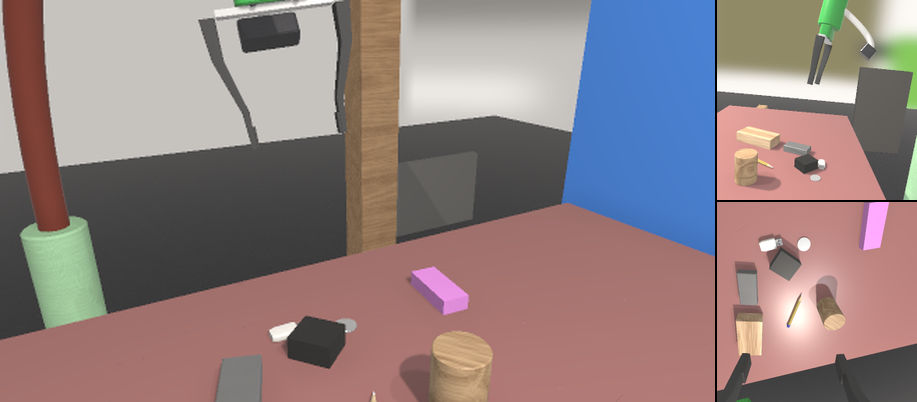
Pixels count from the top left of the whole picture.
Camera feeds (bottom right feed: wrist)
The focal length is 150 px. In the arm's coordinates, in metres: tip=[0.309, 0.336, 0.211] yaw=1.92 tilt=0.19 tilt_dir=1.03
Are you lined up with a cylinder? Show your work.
Cylinder: at (830, 314)
Going straight down, the gripper lands at: (781, 267)
Offset right in the picture ≈ 0.095 m
Offset up in the picture ≈ -0.089 m
Picture right, in the arm's axes = (cos(yaw), sin(yaw)) = (cos(1.92), sin(1.92)) = (-0.342, 0.940)
Picture up, in the arm's axes = (-sin(yaw), cos(yaw)) = (-0.940, -0.342)
Move = offset right · picture right + offset up · picture up = 0.095 · (-0.342, 0.940) + (-0.089) · (-0.940, -0.342) = (0.051, 0.120) m
New position = tip + move = (0.309, 0.336) + (0.051, 0.120) = (0.360, 0.456) m
Length of the move = √(0.051² + 0.120²) = 0.130 m
Lined up (within 0.02 m)? 0.130 ≥ 0.02, so no
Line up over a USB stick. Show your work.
USB stick: at (770, 244)
Going straight down, the gripper lands at: (781, 267)
Offset right in the picture ≈ -0.018 m
Offset up in the picture ≈ 0.038 m
Picture right, in the arm's axes = (cos(yaw), sin(yaw)) = (cos(1.92), sin(1.92)) = (-0.342, 0.940)
Picture up, in the arm's axes = (-sin(yaw), cos(yaw)) = (-0.940, -0.342)
Move = offset right · picture right + offset up · picture up = -0.018 · (-0.342, 0.940) + 0.038 · (-0.940, -0.342) = (-0.030, -0.030) m
New position = tip + move = (0.309, 0.336) + (-0.030, -0.030) = (0.279, 0.306) m
Length of the move = √((-0.030)² + (-0.030)²) = 0.042 m
Lined up before moving (within 0.02 m)? 0.042 ≥ 0.02, so no
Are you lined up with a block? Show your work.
Block: at (784, 264)
Going straight down, the gripper lands at: (781, 267)
Offset right in the picture ≈ 0.006 m
Offset up in the picture ≈ 0.006 m
Picture right, in the arm's axes = (cos(yaw), sin(yaw)) = (cos(1.92), sin(1.92)) = (-0.342, 0.940)
Picture up, in the arm's axes = (-sin(yaw), cos(yaw)) = (-0.940, -0.342)
Move = offset right · picture right + offset up · picture up = 0.006 · (-0.342, 0.940) + 0.006 · (-0.940, -0.342) = (-0.008, 0.004) m
New position = tip + move = (0.309, 0.336) + (-0.008, 0.004) = (0.301, 0.340) m
Length of the move = √((-0.008)² + 0.004²) = 0.009 m
Lined up (within 0.02 m)? 0.009 < 0.02, so yes
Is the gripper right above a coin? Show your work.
Coin: at (803, 244)
Going straight down, the gripper lands at: (781, 267)
Offset right in the picture ≈ 0.044 m
Offset up in the picture ≈ 0.036 m
Picture right, in the arm's axes = (cos(yaw), sin(yaw)) = (cos(1.92), sin(1.92)) = (-0.342, 0.940)
Picture up, in the arm's axes = (-sin(yaw), cos(yaw)) = (-0.940, -0.342)
Move = offset right · picture right + offset up · picture up = 0.044 · (-0.342, 0.940) + 0.036 · (-0.940, -0.342) = (-0.049, 0.029) m
New position = tip + move = (0.309, 0.336) + (-0.049, 0.029) = (0.260, 0.365) m
Length of the move = √((-0.049)² + 0.029²) = 0.057 m
Lined up (within 0.02 m)? 0.057 ≥ 0.02, so no
